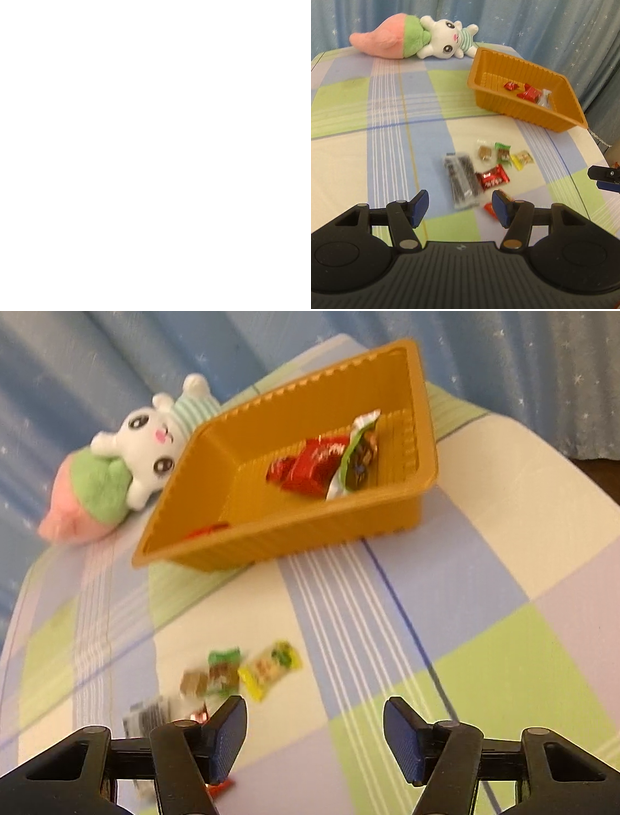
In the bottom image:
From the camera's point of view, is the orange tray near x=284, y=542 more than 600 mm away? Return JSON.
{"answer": false}

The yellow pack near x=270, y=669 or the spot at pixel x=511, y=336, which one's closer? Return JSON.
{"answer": "yellow pack near x=270, y=669"}

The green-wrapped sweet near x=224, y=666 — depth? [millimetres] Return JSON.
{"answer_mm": 303}

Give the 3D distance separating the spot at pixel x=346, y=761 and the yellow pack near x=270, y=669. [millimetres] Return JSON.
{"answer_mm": 88}

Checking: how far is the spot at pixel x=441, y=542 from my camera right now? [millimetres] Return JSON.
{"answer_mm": 286}

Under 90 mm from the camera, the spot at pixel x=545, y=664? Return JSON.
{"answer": false}

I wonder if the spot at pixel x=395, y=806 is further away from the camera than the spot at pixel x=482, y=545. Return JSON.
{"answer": false}

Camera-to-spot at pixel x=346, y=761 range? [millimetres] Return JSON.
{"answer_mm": 227}

